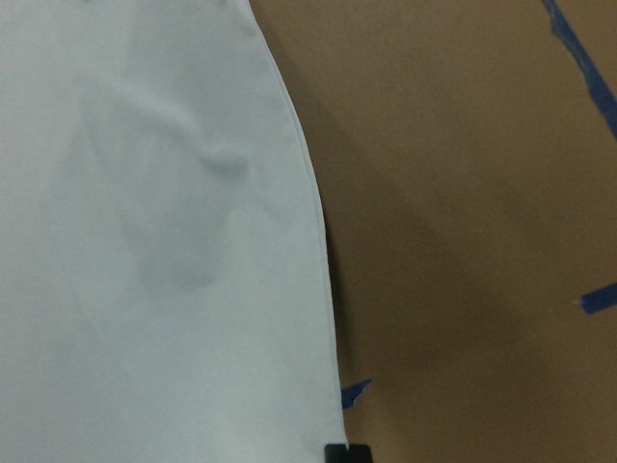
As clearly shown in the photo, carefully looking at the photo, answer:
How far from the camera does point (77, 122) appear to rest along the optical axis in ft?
1.045

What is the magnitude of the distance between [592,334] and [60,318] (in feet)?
1.045

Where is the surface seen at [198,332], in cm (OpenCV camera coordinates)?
(-6.9, 6.3, 27.4)

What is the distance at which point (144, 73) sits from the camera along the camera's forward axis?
31.2 centimetres

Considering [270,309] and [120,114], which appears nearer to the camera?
[270,309]

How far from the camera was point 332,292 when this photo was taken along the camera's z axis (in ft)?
0.853

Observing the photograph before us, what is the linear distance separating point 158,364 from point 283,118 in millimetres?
172

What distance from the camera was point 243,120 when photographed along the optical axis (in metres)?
0.288

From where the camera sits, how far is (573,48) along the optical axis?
0.250m

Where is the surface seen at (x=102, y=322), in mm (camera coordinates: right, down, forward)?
(-134, 60, 289)

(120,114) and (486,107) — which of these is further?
(120,114)

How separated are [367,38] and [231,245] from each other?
0.155 metres

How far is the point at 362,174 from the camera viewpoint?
267 mm

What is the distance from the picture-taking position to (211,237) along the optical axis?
0.281m

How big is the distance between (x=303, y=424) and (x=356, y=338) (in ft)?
0.179

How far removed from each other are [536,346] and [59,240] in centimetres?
30.5

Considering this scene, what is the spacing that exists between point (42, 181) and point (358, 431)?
0.271 metres

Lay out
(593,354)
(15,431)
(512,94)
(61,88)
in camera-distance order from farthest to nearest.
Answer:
(61,88)
(15,431)
(512,94)
(593,354)

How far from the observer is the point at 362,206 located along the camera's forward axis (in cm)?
26.4

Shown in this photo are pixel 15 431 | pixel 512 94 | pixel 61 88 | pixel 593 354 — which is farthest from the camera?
pixel 61 88

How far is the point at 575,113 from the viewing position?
245 millimetres

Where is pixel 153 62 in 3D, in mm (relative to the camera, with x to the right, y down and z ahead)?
(-109, -117, 312)

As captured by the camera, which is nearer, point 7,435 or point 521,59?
point 521,59
